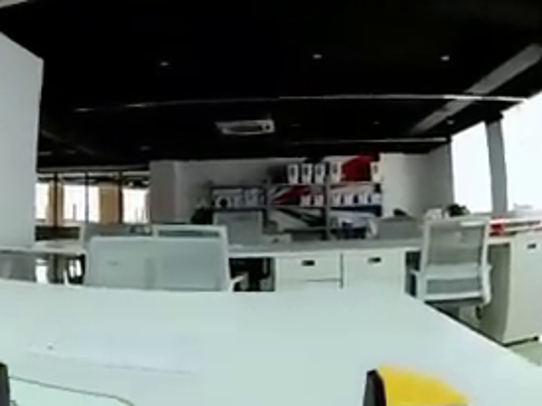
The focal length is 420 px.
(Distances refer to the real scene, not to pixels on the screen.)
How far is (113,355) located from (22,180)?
3199 millimetres

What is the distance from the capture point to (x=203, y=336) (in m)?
0.690

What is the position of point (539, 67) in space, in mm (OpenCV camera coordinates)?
(3309, -1488, 4052)

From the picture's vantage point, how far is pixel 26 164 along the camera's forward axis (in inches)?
125.14

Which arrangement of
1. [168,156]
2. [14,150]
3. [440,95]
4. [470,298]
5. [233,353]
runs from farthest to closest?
[168,156], [440,95], [14,150], [470,298], [233,353]

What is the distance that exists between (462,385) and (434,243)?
2.214m

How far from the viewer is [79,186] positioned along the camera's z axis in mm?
5163

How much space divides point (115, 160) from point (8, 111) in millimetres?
2295

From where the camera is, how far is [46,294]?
3.123ft

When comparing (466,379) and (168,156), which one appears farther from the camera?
(168,156)

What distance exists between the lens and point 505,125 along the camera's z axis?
505.3 centimetres

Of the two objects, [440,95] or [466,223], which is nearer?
[466,223]

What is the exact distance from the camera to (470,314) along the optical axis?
2982 mm

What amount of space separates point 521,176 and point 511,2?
8.165 ft

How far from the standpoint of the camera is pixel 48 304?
2.780 feet

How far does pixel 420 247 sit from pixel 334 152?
10.105 feet

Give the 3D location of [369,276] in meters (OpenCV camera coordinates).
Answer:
(0.602, 0.444, 2.441)

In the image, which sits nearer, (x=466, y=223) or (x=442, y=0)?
(x=466, y=223)

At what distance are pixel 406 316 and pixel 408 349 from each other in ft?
0.691

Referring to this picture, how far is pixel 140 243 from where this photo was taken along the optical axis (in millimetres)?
1229

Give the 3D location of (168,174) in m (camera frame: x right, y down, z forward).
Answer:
(-1.363, -0.380, 5.432)

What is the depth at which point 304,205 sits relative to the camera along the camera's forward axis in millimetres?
5478

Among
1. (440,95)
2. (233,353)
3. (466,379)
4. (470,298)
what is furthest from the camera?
(440,95)
